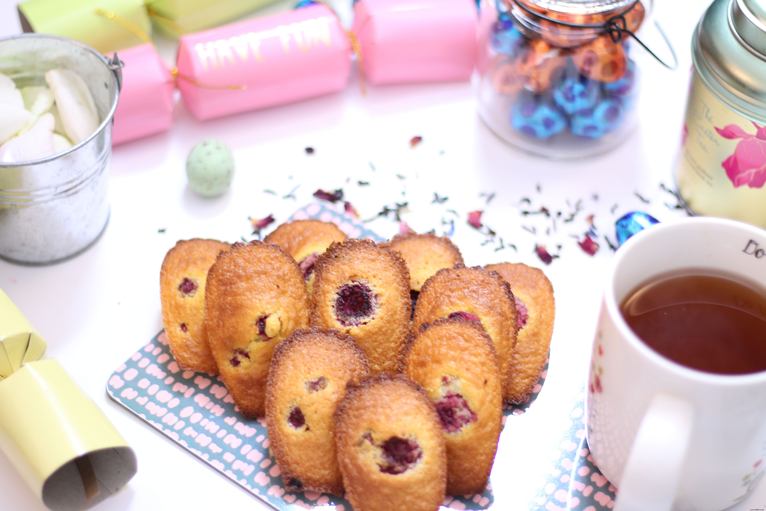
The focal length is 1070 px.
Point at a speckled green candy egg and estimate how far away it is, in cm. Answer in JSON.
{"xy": [210, 168], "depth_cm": 55.1}
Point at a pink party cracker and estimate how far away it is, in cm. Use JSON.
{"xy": [263, 63], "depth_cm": 57.6}
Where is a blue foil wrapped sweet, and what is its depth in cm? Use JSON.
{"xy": [537, 117], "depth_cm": 56.1}
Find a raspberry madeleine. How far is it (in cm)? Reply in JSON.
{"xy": [461, 395], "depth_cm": 43.3}
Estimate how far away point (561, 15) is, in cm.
52.8
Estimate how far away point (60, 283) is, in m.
0.53
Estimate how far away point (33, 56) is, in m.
0.54
